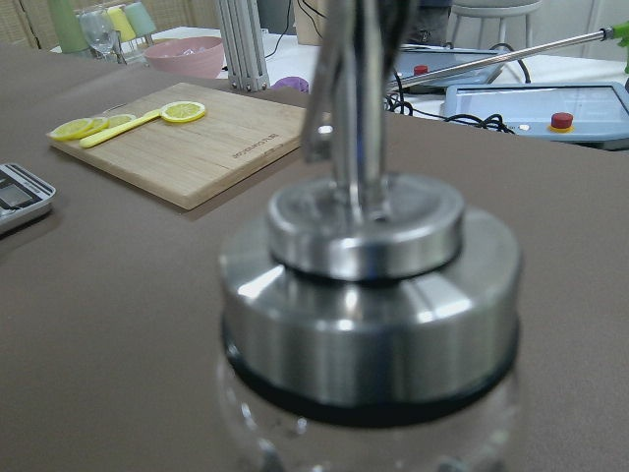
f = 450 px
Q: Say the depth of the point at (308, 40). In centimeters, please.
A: 139.0 cm
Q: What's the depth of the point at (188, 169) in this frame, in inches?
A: 19.5 in
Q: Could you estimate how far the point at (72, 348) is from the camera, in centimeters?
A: 31.8 cm
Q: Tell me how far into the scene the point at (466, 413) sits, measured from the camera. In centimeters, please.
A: 24.6 cm
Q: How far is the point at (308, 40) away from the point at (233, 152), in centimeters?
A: 100.6 cm
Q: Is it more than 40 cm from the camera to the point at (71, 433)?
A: nope
